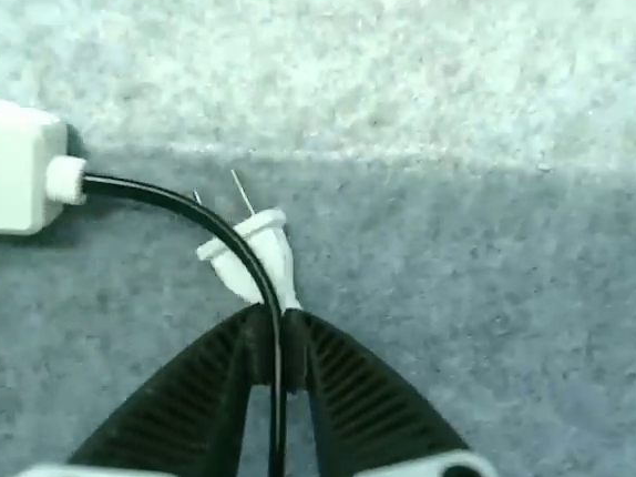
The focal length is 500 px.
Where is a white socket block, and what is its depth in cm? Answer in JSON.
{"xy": [0, 168], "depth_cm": 12.4}
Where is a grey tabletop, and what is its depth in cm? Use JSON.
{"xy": [480, 91], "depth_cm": 14.8}
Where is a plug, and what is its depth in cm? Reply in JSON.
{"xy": [270, 249], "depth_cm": 14.4}
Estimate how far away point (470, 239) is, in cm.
15.9
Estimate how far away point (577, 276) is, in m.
0.167
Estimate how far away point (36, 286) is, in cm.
14.5
